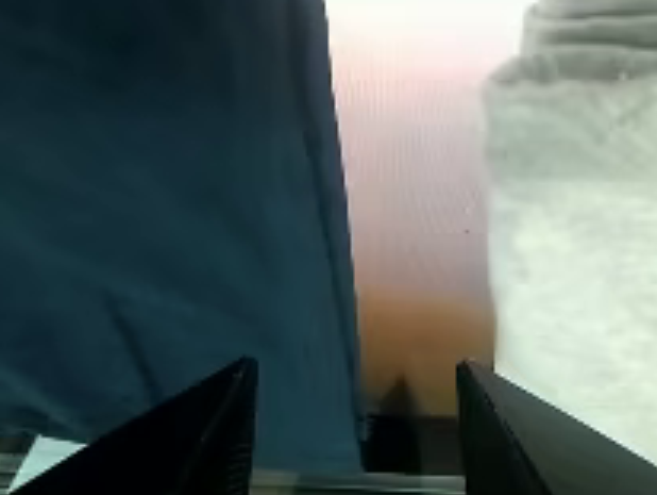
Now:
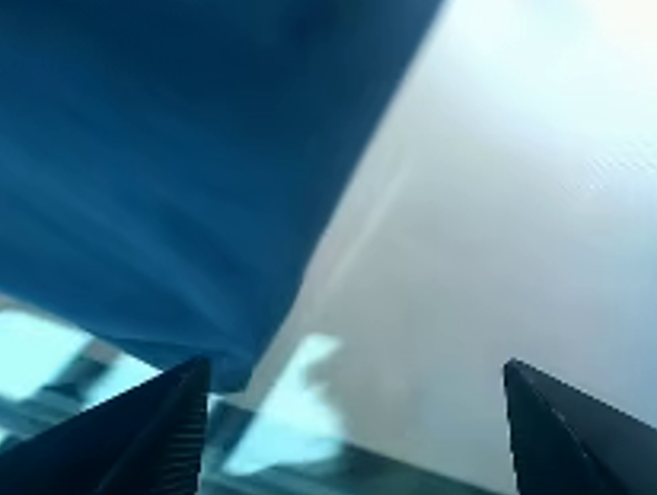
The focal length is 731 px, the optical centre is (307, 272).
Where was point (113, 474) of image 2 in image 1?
on the gripper
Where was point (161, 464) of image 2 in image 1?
on the gripper
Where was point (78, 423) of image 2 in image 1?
on the gripper
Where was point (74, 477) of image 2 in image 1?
on the gripper
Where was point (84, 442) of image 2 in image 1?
on the gripper
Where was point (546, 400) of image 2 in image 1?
on the gripper
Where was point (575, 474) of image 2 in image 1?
on the gripper
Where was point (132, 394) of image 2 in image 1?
on the gripper
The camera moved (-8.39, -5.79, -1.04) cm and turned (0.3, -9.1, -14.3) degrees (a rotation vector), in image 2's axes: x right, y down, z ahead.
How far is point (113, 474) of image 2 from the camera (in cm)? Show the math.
In image 1: it moves with the camera, so can't triangulate
Depth by eye ~ 11.5 cm
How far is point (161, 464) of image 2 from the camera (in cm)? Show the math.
In image 1: it moves with the camera, so can't triangulate
Depth by eye ~ 13.7 cm
